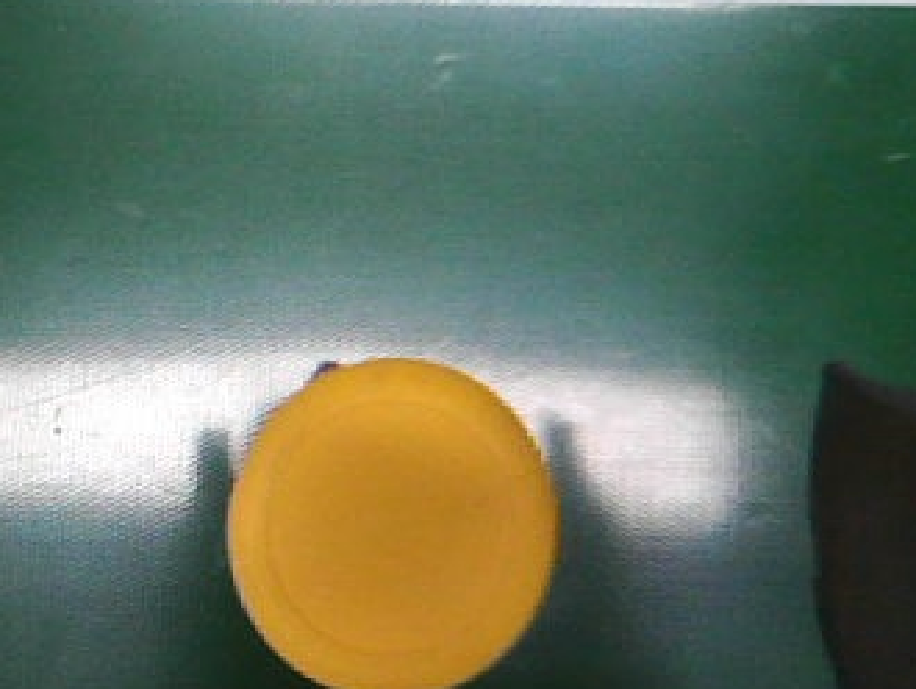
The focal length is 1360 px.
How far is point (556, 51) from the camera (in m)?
0.242
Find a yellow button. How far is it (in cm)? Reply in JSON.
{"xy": [395, 523], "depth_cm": 14.8}
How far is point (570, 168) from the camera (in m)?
0.239
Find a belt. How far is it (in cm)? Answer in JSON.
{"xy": [878, 201], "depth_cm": 23.6}
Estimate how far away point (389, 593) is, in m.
0.146
